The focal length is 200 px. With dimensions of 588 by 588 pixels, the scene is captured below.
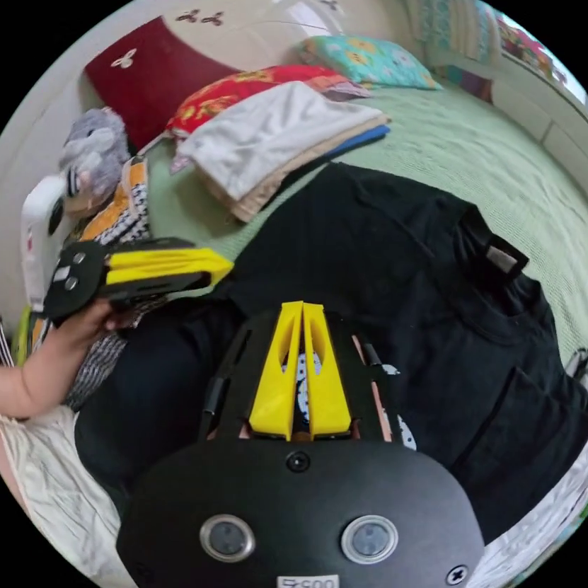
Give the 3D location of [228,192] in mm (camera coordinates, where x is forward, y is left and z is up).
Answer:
(225, 83, 128)

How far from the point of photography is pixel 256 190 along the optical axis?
238 millimetres

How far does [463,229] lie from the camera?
186mm

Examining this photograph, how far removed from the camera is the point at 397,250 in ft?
0.66

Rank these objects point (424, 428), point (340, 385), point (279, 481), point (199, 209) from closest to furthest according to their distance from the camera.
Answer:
point (279, 481), point (340, 385), point (424, 428), point (199, 209)

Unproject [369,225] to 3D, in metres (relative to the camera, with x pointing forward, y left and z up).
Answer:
(0.216, -0.088, 0.082)

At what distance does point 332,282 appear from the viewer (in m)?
0.21

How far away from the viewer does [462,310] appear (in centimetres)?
16.2

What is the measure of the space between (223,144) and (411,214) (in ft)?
0.97

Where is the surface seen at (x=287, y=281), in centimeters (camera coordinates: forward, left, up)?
(22.2, 0.7, 1.5)

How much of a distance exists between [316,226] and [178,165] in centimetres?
42.3

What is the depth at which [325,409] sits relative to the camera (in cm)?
6.0

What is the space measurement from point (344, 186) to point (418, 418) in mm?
279

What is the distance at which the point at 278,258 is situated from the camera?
23.0 cm

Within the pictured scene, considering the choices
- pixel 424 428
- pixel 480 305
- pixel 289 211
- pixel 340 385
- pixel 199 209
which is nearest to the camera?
pixel 340 385

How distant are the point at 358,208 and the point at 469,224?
148 mm

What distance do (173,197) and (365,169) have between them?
0.37 meters

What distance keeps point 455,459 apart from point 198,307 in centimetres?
34.5

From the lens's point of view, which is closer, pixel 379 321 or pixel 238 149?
pixel 379 321

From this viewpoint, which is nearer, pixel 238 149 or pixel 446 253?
pixel 446 253

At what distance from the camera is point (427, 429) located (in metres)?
0.13

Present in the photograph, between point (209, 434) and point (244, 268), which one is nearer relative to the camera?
point (209, 434)

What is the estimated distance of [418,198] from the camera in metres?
0.21
